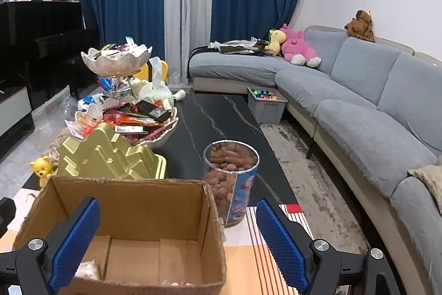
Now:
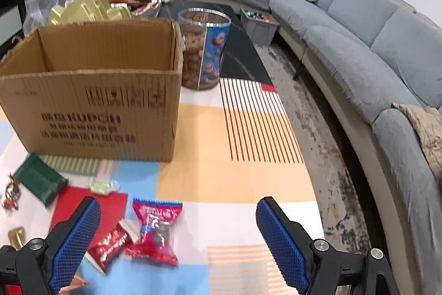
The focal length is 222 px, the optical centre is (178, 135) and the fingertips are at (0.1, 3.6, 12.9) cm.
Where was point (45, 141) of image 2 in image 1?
out of view
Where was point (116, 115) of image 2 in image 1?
out of view
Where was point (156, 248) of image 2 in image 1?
out of view
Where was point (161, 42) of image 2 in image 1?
[191, 204]
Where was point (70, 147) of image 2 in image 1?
out of view
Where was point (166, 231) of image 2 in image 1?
out of view
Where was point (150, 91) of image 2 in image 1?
[195, 294]
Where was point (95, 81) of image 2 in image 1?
[138, 290]
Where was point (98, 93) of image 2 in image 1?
out of view
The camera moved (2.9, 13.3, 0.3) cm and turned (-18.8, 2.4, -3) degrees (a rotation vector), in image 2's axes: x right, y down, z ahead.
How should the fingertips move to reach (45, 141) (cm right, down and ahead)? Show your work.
In image 1: out of view, so can't triangulate
Depth ≈ 27.2 cm
Right of the camera ≈ -18.7 cm
Down from the camera ≈ 0.8 cm
From the fingertips = (right, down, depth) - fingertips = (-18.7, 0.8, 27.2) - (0.1, 3.6, 12.9) = (-18.8, -2.8, 14.3) cm
Between the fingers? no
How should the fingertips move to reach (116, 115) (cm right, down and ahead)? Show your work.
In image 1: out of view, so can't triangulate
Depth ≈ 23.6 cm
Right of the camera ≈ -6.8 cm
Down from the camera ≈ -2.2 cm
From the fingertips = (right, down, depth) - fingertips = (-6.8, -2.2, 23.6) - (0.1, 3.6, 12.9) = (-6.9, -5.8, 10.7) cm
Between the fingers? no
